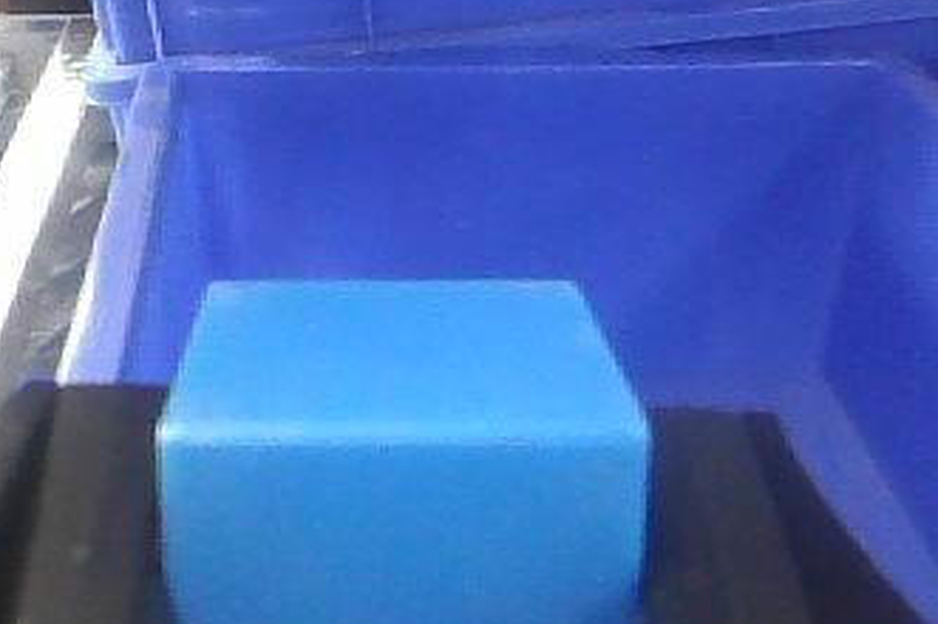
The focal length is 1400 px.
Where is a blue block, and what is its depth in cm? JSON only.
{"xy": [403, 466], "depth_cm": 9.9}
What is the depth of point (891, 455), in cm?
59.5
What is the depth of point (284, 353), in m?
0.110
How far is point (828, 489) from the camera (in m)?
0.601
